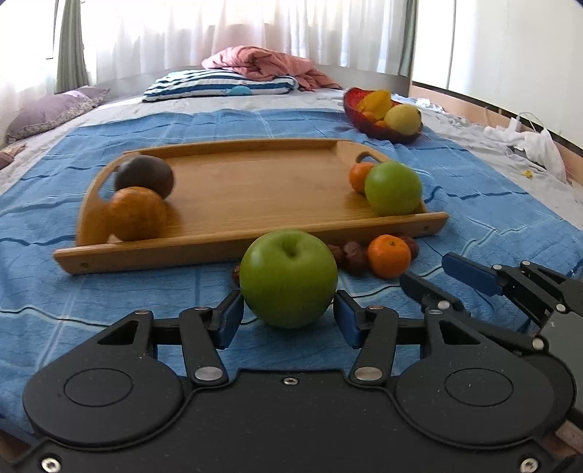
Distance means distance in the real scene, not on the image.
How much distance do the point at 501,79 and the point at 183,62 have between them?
1769 millimetres

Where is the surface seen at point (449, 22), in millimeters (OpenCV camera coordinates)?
(911, -1188, 1008)

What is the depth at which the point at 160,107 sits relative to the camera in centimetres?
87.5

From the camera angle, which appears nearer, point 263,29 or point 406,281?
point 406,281

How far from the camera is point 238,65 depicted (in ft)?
3.463

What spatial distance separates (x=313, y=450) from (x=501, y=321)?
0.662ft

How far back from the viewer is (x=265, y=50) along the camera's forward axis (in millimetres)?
1066

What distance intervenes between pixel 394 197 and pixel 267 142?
0.788 feet

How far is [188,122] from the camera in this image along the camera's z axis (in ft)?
1.870

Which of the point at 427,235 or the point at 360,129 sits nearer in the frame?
the point at 427,235

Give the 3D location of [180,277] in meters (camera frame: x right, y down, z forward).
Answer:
(-0.084, 0.037, 0.193)

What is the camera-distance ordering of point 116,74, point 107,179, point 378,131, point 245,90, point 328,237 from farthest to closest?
1. point 116,74
2. point 245,90
3. point 378,131
4. point 107,179
5. point 328,237

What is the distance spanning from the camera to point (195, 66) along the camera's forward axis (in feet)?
4.507

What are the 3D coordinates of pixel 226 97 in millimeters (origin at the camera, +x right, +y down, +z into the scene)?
(-268, -545, 1009)

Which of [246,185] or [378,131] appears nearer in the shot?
[246,185]

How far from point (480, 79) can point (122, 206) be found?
154.3cm

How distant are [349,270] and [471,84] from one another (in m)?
1.458

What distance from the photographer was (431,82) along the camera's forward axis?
1341 mm

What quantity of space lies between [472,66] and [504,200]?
1180mm

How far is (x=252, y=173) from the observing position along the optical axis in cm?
34.1

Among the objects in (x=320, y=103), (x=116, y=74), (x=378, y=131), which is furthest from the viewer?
(x=116, y=74)

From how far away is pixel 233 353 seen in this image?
0.476 ft

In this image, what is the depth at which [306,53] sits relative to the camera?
1.470 metres
